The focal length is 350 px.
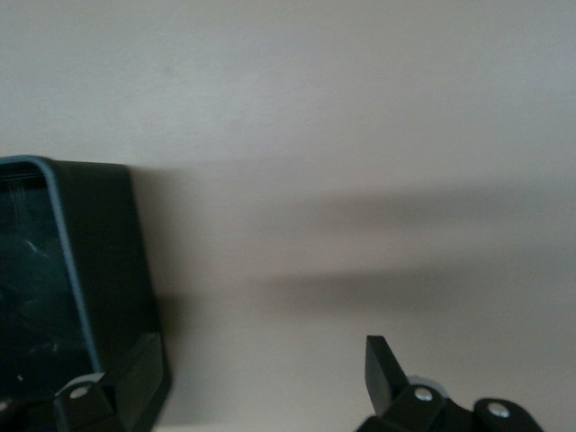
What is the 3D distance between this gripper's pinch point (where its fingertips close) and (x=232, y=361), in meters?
0.172

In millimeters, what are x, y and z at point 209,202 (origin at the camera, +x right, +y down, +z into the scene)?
(-68, -13, 294)

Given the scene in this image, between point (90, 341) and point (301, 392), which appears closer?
point (90, 341)

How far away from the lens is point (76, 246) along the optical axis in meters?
0.208

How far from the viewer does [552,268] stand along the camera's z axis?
279mm

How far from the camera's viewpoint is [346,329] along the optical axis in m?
0.301

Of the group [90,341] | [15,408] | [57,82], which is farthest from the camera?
[57,82]

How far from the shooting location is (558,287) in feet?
0.921

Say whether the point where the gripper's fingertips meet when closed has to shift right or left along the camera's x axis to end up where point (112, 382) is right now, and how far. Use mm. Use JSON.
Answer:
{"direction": "left", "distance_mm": 48}

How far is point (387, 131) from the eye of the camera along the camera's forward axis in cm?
27.2

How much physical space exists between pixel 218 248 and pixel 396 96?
0.190 metres

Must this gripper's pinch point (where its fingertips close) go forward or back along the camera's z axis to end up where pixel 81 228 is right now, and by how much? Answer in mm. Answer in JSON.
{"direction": "forward", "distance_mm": 52}

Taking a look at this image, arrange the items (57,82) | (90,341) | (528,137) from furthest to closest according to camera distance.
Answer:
(57,82) > (528,137) > (90,341)

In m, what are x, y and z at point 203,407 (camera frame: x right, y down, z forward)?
(-0.082, 0.179, 0.326)

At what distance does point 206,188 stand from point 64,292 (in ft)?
0.540

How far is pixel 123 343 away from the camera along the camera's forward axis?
24.8 cm

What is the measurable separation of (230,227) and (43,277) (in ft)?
0.590

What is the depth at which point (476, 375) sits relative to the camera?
0.978ft

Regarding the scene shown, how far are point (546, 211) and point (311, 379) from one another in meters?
0.240

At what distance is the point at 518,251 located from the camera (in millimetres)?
279

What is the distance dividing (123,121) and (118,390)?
0.239m

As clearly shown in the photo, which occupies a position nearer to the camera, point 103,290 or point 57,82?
point 103,290

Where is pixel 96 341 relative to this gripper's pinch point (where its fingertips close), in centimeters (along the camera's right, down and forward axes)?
(-11.1, 1.8, 5.3)

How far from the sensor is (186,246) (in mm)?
303

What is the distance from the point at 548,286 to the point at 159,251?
328mm

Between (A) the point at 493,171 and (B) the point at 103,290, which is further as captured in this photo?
(A) the point at 493,171

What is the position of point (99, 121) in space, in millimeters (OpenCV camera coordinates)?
(-161, -81, 291)
